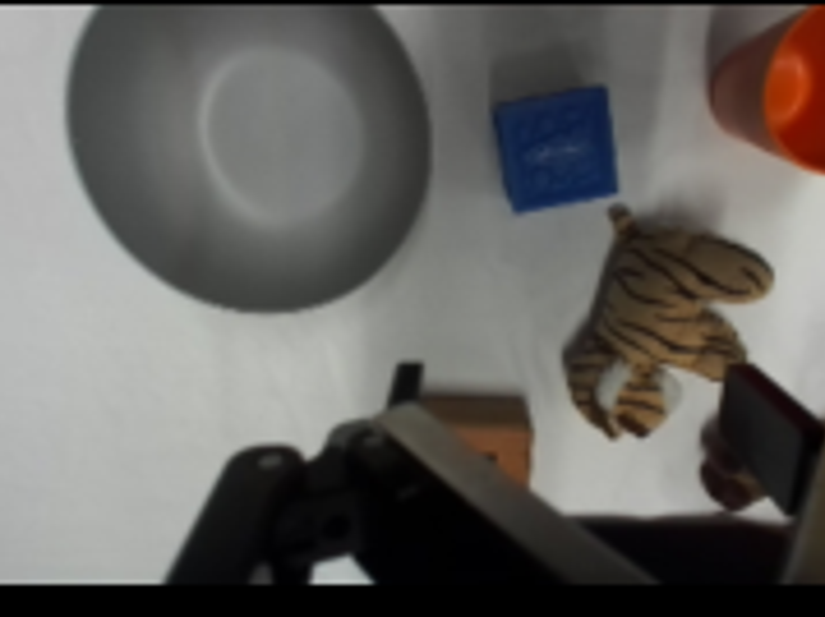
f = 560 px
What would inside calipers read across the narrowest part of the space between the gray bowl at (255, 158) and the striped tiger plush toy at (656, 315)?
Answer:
About 12 centimetres
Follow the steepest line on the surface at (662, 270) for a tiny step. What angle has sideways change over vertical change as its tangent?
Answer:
About 38 deg
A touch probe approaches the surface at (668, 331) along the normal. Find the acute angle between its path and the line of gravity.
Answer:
About 9 deg
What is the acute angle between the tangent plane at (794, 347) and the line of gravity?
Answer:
About 90 deg
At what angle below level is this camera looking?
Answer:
About 71 deg
